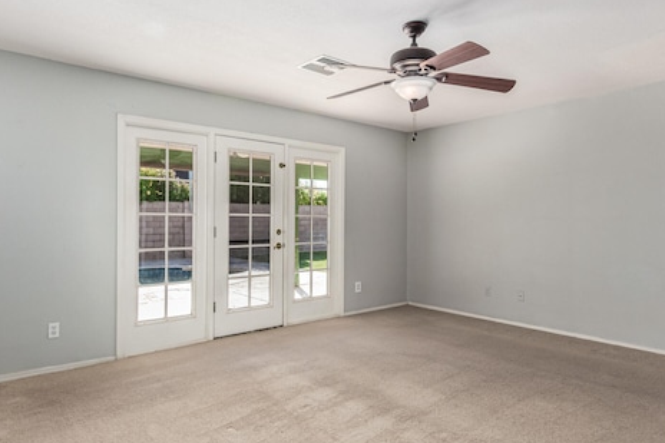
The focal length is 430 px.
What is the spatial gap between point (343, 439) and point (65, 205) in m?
2.87

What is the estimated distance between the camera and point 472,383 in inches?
129

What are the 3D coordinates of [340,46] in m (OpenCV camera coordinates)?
(0.06, -1.31, 3.24)

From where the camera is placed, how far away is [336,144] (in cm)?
545

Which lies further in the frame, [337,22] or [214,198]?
[214,198]

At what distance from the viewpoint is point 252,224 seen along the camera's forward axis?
15.6 feet

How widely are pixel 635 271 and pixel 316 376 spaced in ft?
10.7

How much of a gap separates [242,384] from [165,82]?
2816mm

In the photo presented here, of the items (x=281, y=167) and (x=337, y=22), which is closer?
(x=337, y=22)

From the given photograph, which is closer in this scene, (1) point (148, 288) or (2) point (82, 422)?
(2) point (82, 422)

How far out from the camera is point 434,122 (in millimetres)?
5630

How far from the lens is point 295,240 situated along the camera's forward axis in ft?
16.8

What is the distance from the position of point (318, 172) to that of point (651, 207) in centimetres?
349

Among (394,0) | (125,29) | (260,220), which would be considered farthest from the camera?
(260,220)

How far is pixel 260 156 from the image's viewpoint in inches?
189

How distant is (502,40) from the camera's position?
310cm

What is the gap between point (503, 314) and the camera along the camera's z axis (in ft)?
17.1

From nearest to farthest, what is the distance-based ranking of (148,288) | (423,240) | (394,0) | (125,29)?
1. (394,0)
2. (125,29)
3. (148,288)
4. (423,240)

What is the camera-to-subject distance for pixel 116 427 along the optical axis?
2.57 m

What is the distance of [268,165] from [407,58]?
2605 mm

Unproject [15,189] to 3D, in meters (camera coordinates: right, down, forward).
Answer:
(-2.44, -0.24, 3.36)

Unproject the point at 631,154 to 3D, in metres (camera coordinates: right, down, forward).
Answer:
(2.93, -0.66, 4.19)

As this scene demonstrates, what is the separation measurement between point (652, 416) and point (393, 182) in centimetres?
403
